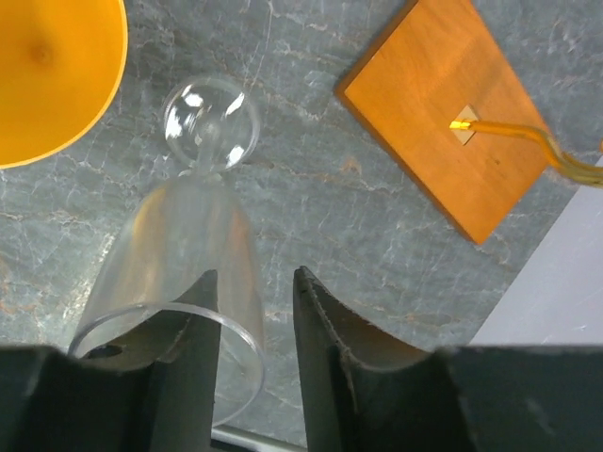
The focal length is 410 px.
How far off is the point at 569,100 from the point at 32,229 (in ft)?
1.613

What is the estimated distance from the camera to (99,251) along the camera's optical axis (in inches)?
11.34

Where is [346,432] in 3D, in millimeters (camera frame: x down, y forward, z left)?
(34, 67, -7)

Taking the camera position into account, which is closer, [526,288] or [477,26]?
[477,26]

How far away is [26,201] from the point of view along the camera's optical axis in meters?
0.259

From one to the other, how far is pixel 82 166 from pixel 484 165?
1.092 ft

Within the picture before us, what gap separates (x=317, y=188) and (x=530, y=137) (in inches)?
6.14

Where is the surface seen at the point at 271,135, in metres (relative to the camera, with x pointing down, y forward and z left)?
(-0.070, 0.314, 0.024)

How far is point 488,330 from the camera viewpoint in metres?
0.480

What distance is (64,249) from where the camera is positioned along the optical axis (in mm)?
277

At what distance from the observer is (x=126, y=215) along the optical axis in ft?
0.944

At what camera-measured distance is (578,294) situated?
46.1 centimetres

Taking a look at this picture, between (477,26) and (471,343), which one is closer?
(477,26)

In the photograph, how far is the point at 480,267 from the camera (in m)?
0.449

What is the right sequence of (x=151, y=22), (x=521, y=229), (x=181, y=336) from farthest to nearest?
(x=521, y=229) > (x=151, y=22) > (x=181, y=336)

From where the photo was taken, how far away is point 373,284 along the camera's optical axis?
0.399 m

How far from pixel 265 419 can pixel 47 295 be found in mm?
237

